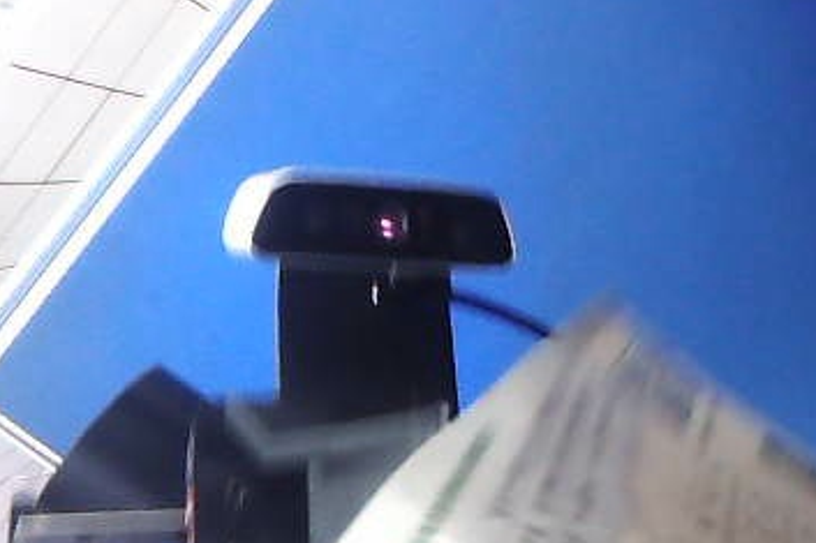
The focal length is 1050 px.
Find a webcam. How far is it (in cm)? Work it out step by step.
Location: (313, 220)
Opposite edges: (366, 268), (370, 178)
Size in the image = √((370 - 366)² + (268 - 178)²) = 90 px
Physical size ≈ 2.4 cm
Distance from the camera = focal length × physical size / size in the image = 1050 × 2.4 / 90 = 28.0 cm
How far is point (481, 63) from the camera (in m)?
0.572
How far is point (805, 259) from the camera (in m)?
0.585
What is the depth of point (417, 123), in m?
0.574
